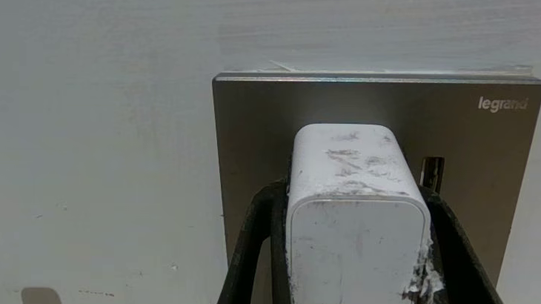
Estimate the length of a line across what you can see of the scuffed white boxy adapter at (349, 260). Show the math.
Physical span ≈ 2.8 cm
Opposite edges: (287, 260), (418, 260)
Apparent span = 418 - 287 = 131 px
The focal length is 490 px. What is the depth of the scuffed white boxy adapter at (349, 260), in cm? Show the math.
Distance from the camera = focal length · physical span / apparent span = 490 · 2.8 / 131 = 10.5 cm
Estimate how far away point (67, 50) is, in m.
0.138
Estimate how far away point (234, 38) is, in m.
0.135
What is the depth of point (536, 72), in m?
0.138
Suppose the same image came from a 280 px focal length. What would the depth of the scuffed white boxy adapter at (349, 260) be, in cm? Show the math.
Distance from the camera = focal length · physical span / apparent span = 280 · 2.8 / 131 = 6.0 cm
